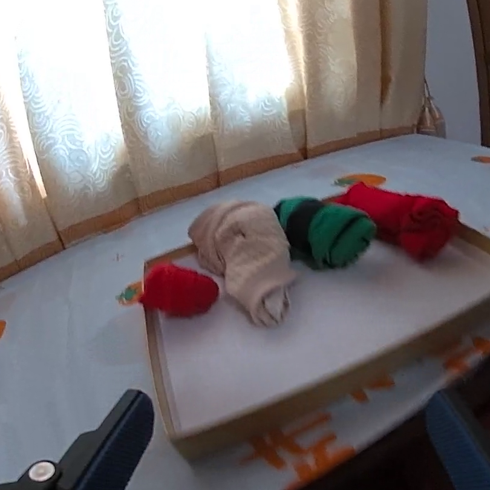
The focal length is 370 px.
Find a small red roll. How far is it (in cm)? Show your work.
Pixel: (181, 290)
Edges: (144, 280), (213, 303)
Span in pixels = sqrt((213 - 144)**2 + (303 - 280)**2) = 73 px
Real span ~ 6.3 cm
Distance from the camera = focal length * real span / span in pixels = 370 * 6.3 / 73 = 31.9 cm
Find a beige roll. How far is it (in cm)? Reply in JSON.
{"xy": [247, 254], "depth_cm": 29.7}
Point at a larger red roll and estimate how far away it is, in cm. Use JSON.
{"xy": [405, 218], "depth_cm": 31.8}
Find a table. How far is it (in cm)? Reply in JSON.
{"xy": [57, 363], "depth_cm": 29.1}
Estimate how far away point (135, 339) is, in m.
0.303
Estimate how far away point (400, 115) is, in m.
0.715
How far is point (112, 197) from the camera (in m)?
0.552
